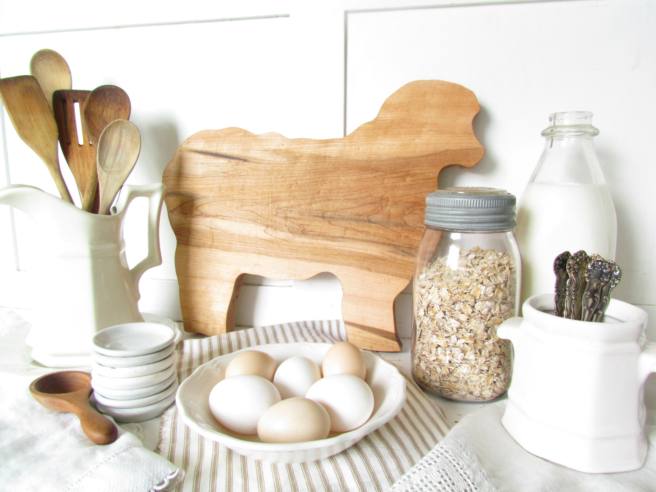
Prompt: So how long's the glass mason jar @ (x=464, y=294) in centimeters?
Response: That's around 18.0 cm.

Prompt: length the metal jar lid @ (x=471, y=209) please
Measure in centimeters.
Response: Estimated 7.2 cm.

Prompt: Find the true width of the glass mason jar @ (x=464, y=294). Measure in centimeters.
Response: Close to 8.8 cm.

